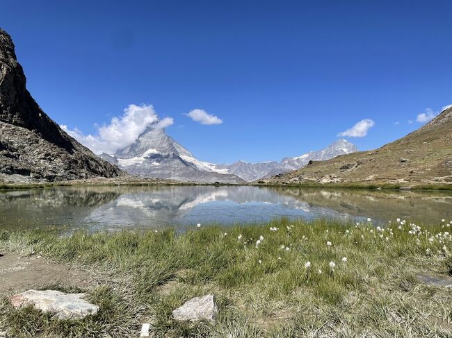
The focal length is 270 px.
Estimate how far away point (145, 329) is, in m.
5.266
